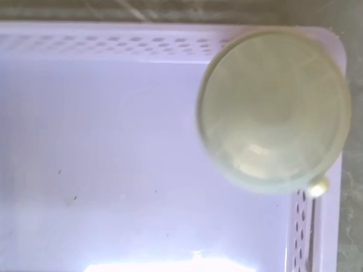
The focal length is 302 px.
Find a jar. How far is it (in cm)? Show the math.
Pixel: (273, 111)
Edges: (197, 109), (351, 109)
Apparent span = 351 - 197 = 154 px
True span ≈ 6.4 cm
Depth = focal length * true span / apparent span = 302 * 6.4 / 154 = 12.6 cm
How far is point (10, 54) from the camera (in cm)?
25.4
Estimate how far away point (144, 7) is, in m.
0.263
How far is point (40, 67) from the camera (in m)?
0.266
